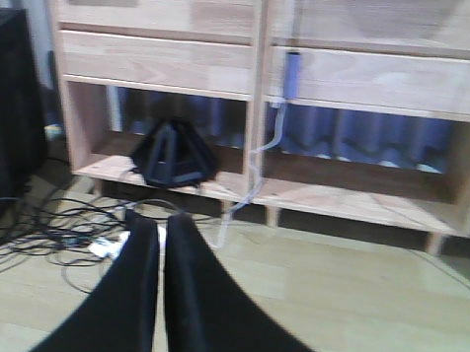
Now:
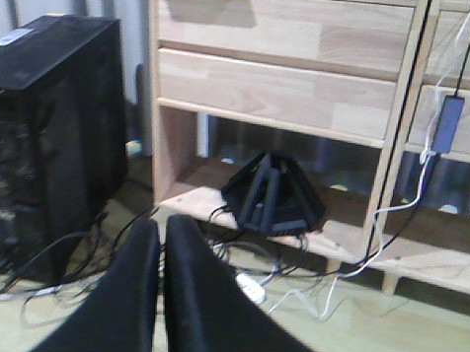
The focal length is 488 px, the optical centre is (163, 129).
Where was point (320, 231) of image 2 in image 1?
[213, 180]
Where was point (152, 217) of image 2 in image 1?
[71, 186]
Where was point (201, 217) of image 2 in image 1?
[114, 179]
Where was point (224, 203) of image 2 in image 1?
[134, 166]
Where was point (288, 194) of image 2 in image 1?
[185, 151]
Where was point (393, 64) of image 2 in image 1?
[247, 31]
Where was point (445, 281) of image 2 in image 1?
[310, 207]
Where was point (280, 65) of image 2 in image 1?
[162, 38]
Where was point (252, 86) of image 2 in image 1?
[142, 57]
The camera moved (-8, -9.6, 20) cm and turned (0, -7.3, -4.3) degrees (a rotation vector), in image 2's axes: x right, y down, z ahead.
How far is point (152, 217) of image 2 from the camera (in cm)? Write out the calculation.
In image 1: (71, 186)
Lens distortion: small
Without the rotation = (71, 186) rotated by (0, 7.3, 4.3) degrees = (130, 180)
Shift in y = 180 - 217 = -37 px
Pixels from centre = 180 - 129 = 51 px
Depth = (focal length * move down - pixels from centre * move ahead) / shift = (488 * (-9.6) - 51 * 20) / (-37) = (-4684.8 - 1020) / (-37) = -5704.8 / (-37) = 154.2 cm
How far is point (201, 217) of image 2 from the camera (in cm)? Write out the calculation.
In image 1: (114, 179)
Lens distortion: small
Without the rotation = (114, 179) rotated by (0, 7.3, 4.3) degrees = (173, 177)
Shift in y = 177 - 217 = -40 px
Pixels from centre = 177 - 129 = 48 px
Depth = (focal length * move down - pixels from centre * move ahead) / shift = (488 * (-9.6) - 48 * 20) / (-40) = (-4684.8 - 960) / (-40) = -5644.8 / (-40) = 141.1 cm
